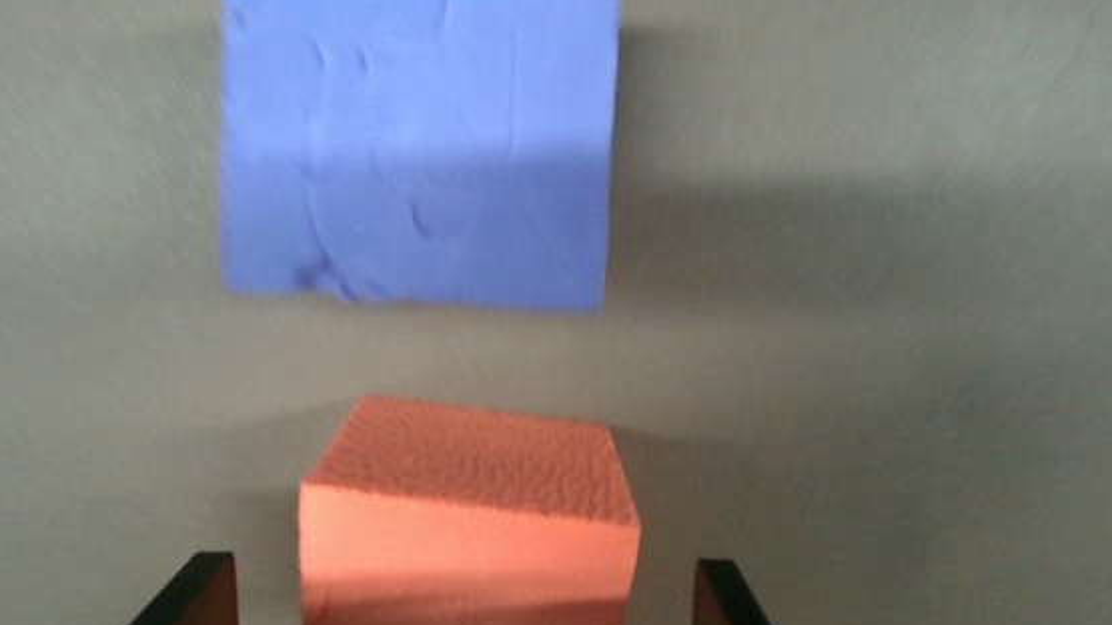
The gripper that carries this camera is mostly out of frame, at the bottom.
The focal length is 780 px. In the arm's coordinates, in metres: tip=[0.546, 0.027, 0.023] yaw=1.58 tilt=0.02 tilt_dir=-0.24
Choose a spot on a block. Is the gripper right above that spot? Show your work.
Block: at (471, 535)
Going straight down, the gripper lands at: (466, 602)
Offset right in the image ≈ 0.004 m
Offset up in the image ≈ 0.027 m
Image right, in the arm's axes = (cos(yaw), sin(yaw)) = (cos(1.58), sin(1.58)) = (-0.009, 1.000)
Image up, in the arm's axes = (-sin(yaw), cos(yaw)) = (-1.000, -0.009)
Move = offset right × image right + offset up × image up = 0.004 × (-0.009, 1.000) + 0.027 × (-1.000, -0.009) = (-0.027, 0.004) m
New position = tip + move = (0.546, 0.027) + (-0.027, 0.004) = (0.519, 0.031) m
Length of the move = √((-0.027)² + 0.004²) = 0.027 m
Lined up (within 0.02 m)? 0.027 ≥ 0.02, so no
